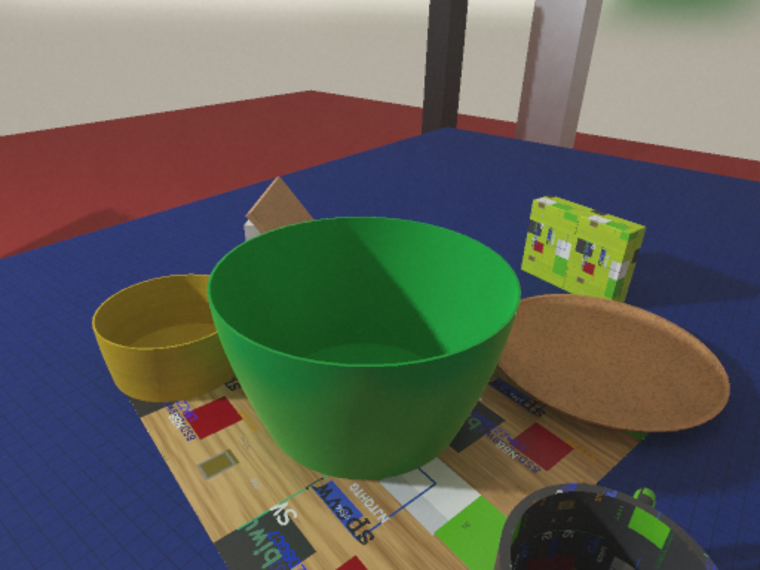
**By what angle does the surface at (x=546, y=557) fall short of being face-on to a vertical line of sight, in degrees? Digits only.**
90

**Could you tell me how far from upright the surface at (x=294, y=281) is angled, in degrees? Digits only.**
13

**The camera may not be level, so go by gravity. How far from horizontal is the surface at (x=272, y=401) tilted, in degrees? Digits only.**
77

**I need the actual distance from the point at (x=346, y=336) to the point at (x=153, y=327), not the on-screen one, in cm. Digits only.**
17.9

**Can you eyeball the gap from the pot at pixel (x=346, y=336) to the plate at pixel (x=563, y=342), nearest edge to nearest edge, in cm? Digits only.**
3.0

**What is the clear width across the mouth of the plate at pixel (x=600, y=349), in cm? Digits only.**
18.5

